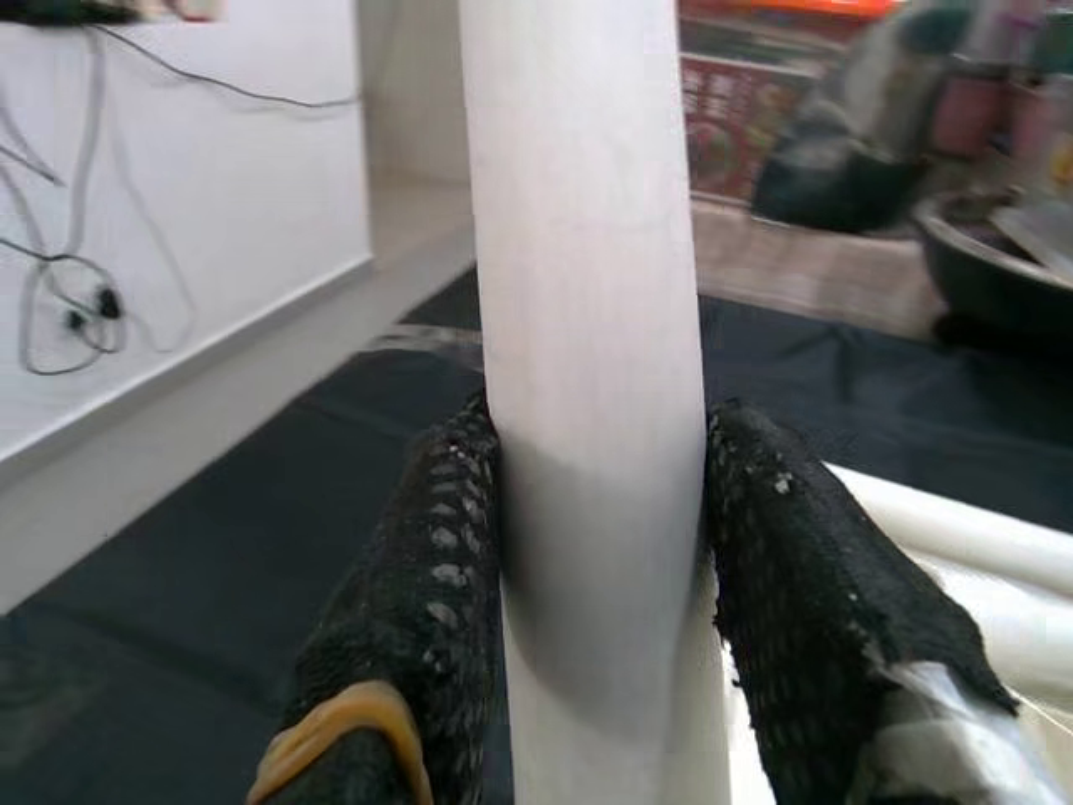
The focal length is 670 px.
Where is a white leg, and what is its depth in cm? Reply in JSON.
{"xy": [585, 369], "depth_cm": 8.2}
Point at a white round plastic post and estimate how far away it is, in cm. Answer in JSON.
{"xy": [585, 334], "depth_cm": 8.1}
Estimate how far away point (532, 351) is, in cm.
8.4
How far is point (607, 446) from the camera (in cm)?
8.2
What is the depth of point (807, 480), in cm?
7.1
